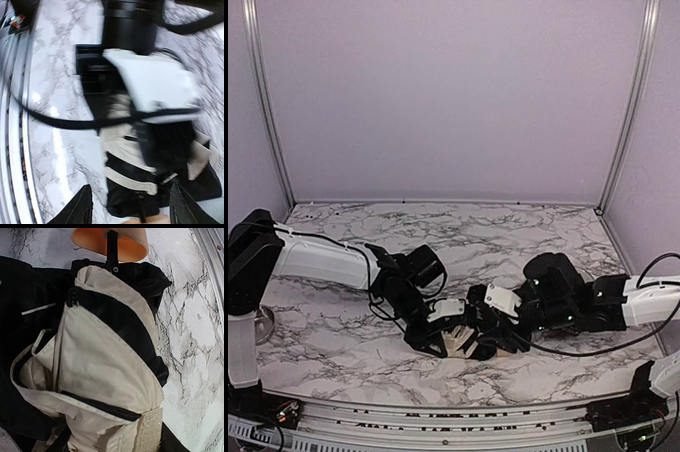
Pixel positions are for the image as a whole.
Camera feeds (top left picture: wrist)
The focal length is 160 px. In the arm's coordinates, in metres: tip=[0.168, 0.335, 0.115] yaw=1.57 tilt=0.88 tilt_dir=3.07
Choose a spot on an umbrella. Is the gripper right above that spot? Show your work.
Umbrella: at (133, 168)
Where the gripper would land: (126, 188)
Gap right in the picture ~ 0.007 m
Gap up in the picture ~ 0.020 m
Picture right, in the arm's axes = (cos(yaw), sin(yaw)) = (cos(1.57), sin(1.57)) = (0.001, 1.000)
Picture up, in the arm's axes = (-sin(yaw), cos(yaw)) = (-1.000, 0.001)
Move = gap right * picture right + gap up * picture up = 0.007 * (0.001, 1.000) + 0.020 * (-1.000, 0.001) = (-0.020, 0.007) m
Goal = tip + move = (0.168, 0.335) + (-0.020, 0.007) = (0.148, 0.342) m
Distance to move = sqrt((-0.020)**2 + 0.007**2) = 0.021 m
Lined up (within 0.02 m)? 0.021 >= 0.02, so no
